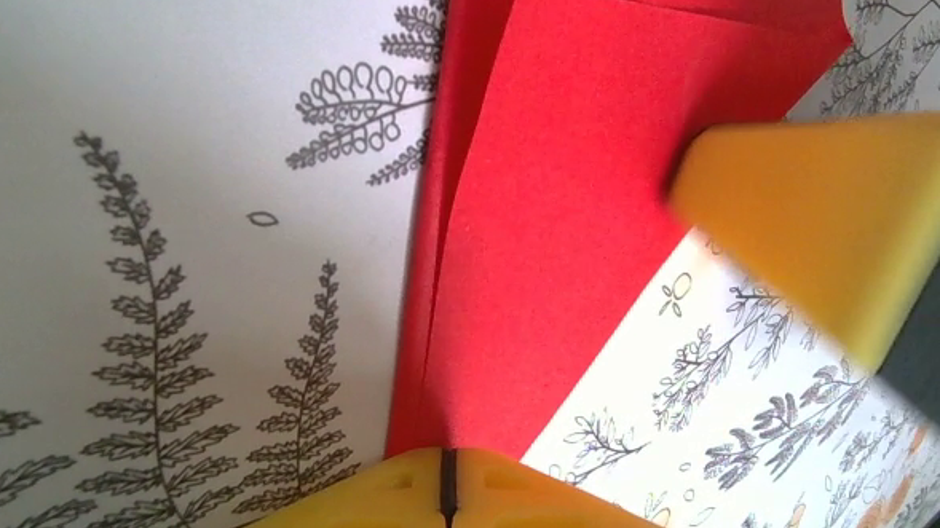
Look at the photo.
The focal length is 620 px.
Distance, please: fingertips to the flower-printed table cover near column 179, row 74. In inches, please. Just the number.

2.7

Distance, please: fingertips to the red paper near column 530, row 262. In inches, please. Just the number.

1.4

